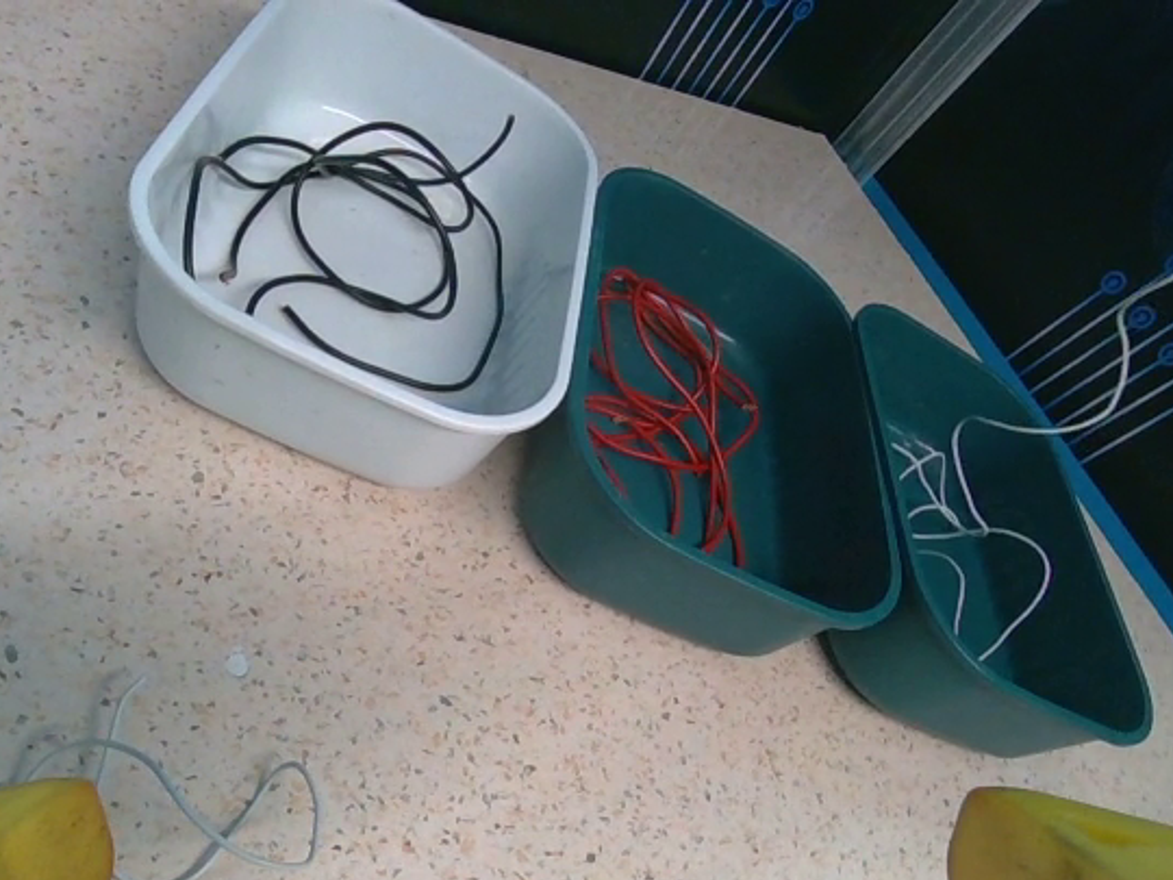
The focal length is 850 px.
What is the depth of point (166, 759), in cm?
24.6
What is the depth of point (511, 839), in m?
0.283
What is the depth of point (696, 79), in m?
0.689
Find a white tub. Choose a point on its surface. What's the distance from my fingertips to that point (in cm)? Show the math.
Where the fingertips would meet: pixel (526, 831), depth ~ 9.3 cm
White tub: pixel (322, 400), depth ~ 28.4 cm
Ahead = object depth - fingertip depth = 28.4 - 9.3 = 19.1 cm
Right of the fingertips ~ -6.6 cm
Down from the fingertips ~ -7.4 cm
Total distance = sqrt(ahead**2 + right**2 + down**2) = sqrt(19.1**2 + (-6.6)**2 + (-7.4)**2) = 21.5 cm
